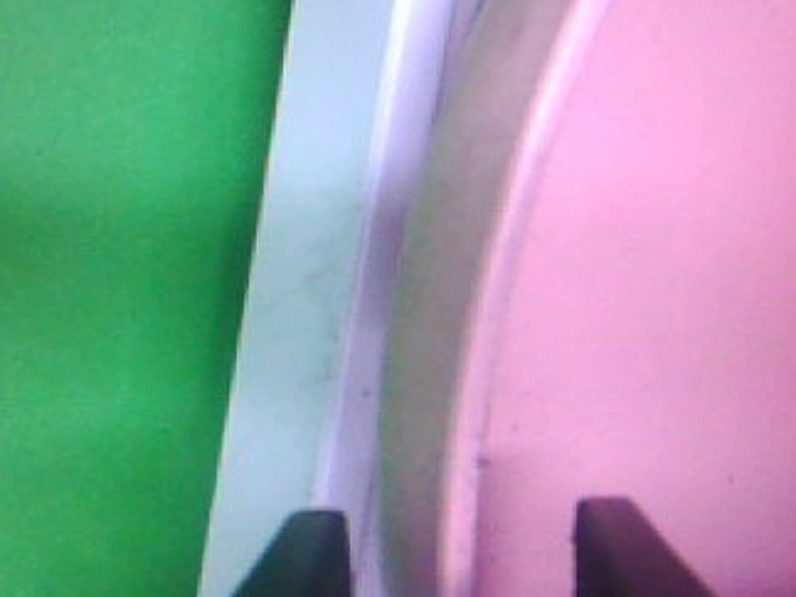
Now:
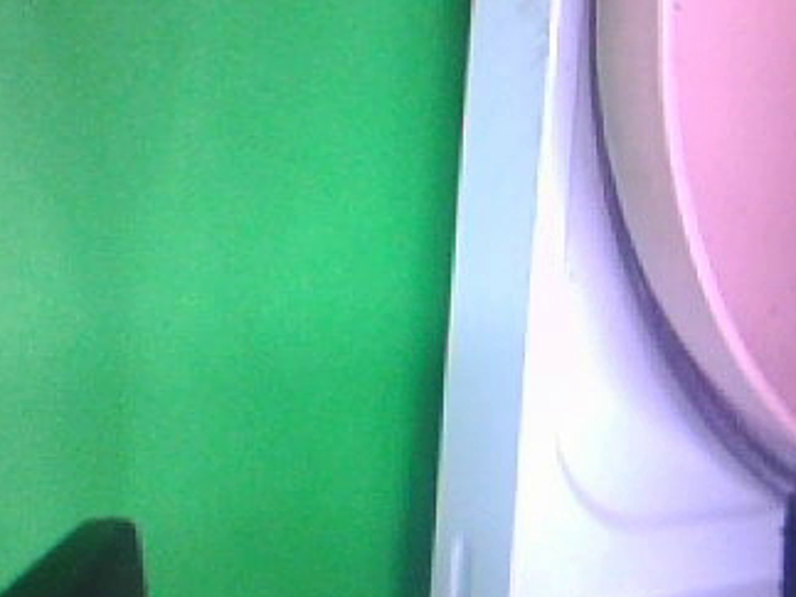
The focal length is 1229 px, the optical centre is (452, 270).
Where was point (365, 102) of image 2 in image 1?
[92, 357]
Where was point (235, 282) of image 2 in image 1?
out of view
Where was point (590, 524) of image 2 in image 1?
out of view
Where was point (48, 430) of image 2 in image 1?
out of view
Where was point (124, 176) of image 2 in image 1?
out of view
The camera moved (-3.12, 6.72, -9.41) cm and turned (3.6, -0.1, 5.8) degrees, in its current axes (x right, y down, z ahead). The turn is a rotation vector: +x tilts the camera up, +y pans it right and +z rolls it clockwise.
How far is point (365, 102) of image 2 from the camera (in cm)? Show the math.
In image 1: (92, 357)
Lens distortion: small
Corrected for the turn = (92, 357) rotated by (-3.6, 0.1, -5.8) degrees = (106, 471)
Disparity in y = 471 - 102 = 369 px
Pixels from centre = 471 - 270 = 201 px
Depth = (focal length * move down - pixels from centre * move ahead) / disparity = (1229 * 6.72 - 201 * (-9.41)) / 369 = (8258.88 - (-1891.41)) / 369 = 10150.29 / 369 = 27.5 cm
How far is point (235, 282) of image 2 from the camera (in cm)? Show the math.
In image 1: out of view, so can't triangulate
Estimated depth ~ 26.2 cm
